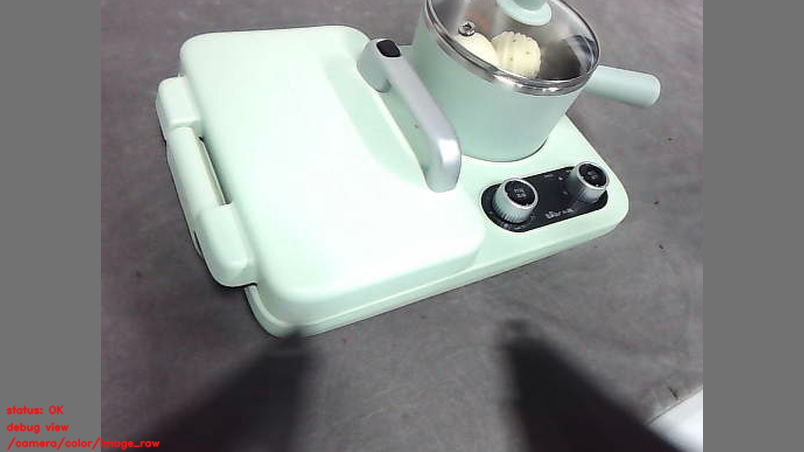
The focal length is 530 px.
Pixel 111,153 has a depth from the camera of 44 cm.
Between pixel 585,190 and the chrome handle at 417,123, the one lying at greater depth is pixel 585,190.
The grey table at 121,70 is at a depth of 50 cm.
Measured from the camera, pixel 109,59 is 50 cm away.
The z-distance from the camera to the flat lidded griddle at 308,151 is 38 cm.
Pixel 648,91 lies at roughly 49 cm from the camera.
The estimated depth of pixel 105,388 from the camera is 34 cm.
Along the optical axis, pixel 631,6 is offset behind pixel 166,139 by 47 cm.
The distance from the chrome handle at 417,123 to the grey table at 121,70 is 30 cm.
